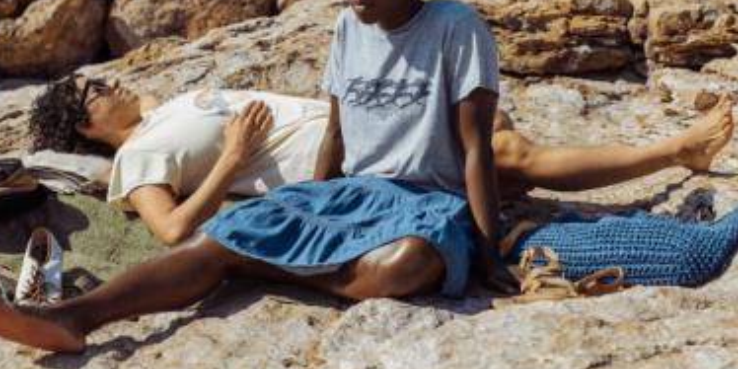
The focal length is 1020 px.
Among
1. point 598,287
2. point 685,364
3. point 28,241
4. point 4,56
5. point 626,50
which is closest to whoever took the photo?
point 685,364

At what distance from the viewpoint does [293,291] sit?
140 inches

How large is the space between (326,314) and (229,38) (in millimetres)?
2871

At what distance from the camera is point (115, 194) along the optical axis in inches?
162

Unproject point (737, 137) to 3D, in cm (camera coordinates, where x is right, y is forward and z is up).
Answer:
(169, 465, 22)

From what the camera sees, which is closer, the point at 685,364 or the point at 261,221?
the point at 685,364

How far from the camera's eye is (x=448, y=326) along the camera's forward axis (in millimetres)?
3134

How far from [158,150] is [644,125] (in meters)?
2.32

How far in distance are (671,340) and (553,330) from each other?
0.34 meters

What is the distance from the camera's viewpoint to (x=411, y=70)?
3.61 metres

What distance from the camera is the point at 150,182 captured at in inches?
158

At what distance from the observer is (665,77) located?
16.9ft

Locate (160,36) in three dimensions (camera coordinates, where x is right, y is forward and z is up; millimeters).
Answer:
(-1367, 6696, 973)

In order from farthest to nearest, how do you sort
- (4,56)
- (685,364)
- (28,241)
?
(4,56)
(28,241)
(685,364)

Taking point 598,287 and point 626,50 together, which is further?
point 626,50

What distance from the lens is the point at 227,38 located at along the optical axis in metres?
5.89

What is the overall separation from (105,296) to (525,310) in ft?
4.42

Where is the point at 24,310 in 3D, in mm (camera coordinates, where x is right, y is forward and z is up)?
(-1059, 3170, -388)

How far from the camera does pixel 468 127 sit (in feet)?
11.5

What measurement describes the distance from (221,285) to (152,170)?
66 cm

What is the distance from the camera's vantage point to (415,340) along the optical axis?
10.2ft

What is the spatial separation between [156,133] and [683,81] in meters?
2.62

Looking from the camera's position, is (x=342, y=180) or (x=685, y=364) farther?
(x=342, y=180)
